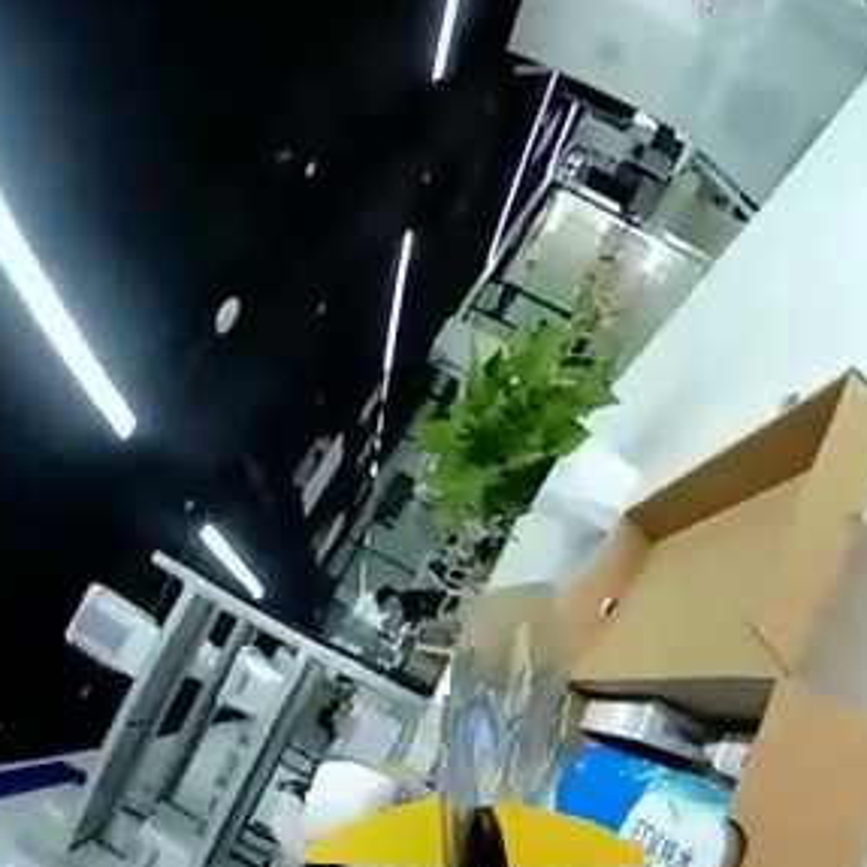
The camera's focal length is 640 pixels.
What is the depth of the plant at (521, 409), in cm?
95.5
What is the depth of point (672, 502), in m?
0.481
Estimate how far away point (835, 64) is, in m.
0.658
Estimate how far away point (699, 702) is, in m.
0.332
